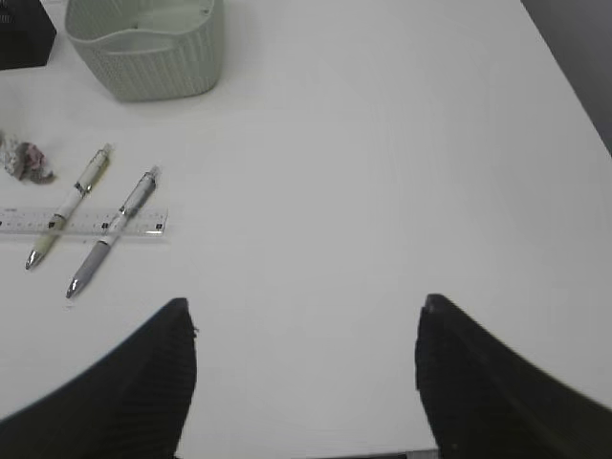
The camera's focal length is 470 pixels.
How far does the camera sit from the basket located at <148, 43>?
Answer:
About 46.8 cm
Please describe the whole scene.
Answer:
A mostly empty white table has a few items gathered on its left side. Two pens lie across a ruler, with a small crumpled item close by and a pale grey-green basket and part of a black object behind them. Two dark gripper fingers reach in from the bottom of the view.
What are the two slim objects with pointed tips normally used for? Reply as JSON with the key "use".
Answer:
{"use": "writing"}
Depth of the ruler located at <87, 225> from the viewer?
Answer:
About 43.3 cm
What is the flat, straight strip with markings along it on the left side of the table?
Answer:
A ruler
